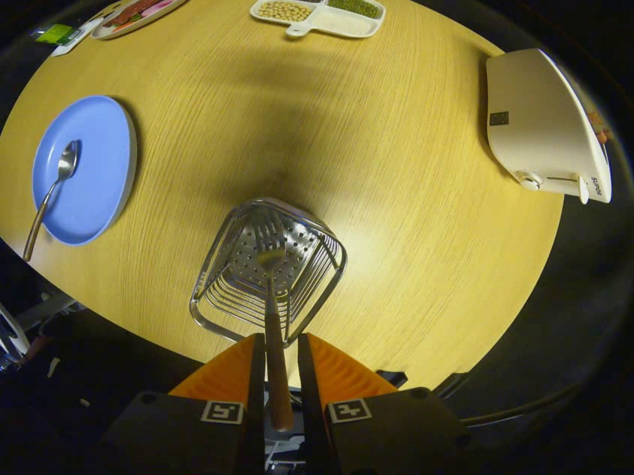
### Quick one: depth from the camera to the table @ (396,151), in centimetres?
Somewhere near 21.8 cm.

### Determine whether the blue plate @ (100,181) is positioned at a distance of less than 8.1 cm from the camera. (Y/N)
N

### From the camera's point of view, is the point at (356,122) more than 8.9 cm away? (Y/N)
Y

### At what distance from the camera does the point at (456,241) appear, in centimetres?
23.8 cm.

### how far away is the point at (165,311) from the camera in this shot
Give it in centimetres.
The depth is 24.6 cm.

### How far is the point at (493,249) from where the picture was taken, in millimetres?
Maybe 244 mm.

